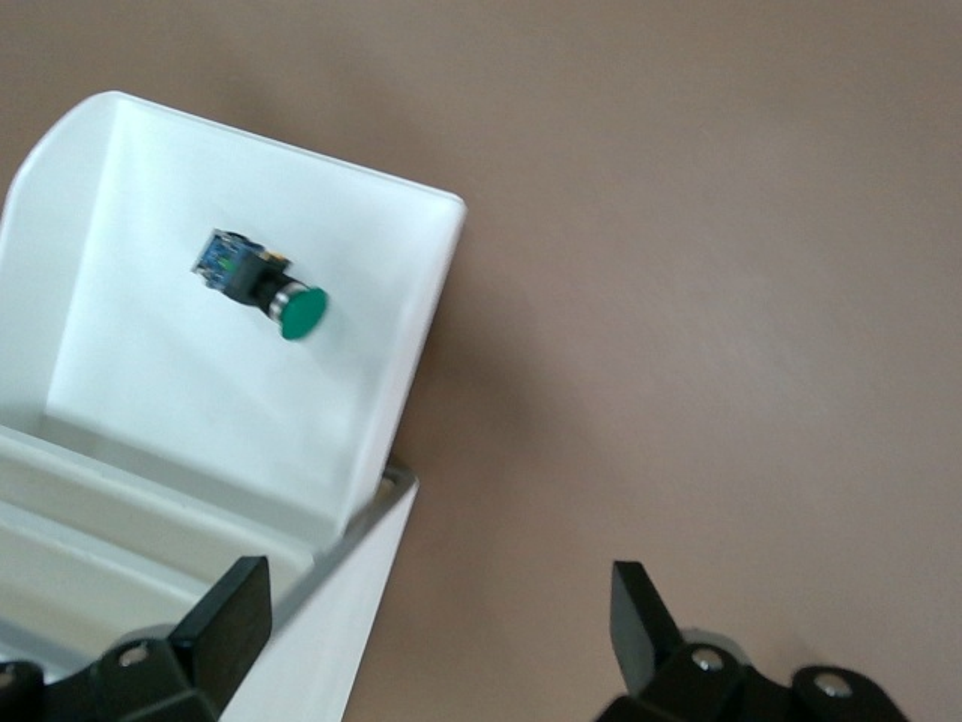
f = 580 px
<question>Vertical offset of the button at [263, 280] w.r.t. gripper axis, gripper frame. Give it in cm. A rough figure will do.</question>
<answer>9 up</answer>
<question>Please say distance from gripper finger tip until the drawer at [182, 408]. Give it in cm. A rough figure will do. Number only.</question>
<answer>31</answer>
<question>With 9 cm more along my pointing direction, would I still be short of the button at [263, 280]? Yes or no?</question>
<answer>Yes</answer>
<question>Say whether the arm needs to shift left or right to align with the button at [263, 280].</question>
<answer>left</answer>
